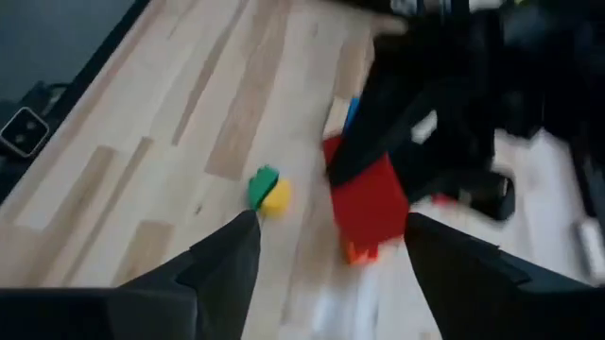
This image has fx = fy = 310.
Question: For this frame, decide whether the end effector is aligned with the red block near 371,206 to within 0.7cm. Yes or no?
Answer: No

